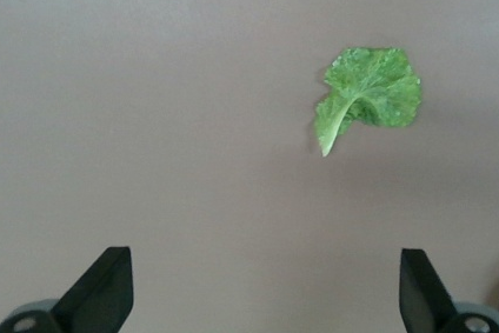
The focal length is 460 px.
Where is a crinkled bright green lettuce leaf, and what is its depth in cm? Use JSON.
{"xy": [376, 88], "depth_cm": 62.1}
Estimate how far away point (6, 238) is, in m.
0.639
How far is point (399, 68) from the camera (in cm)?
62.2
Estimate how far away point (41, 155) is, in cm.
62.5
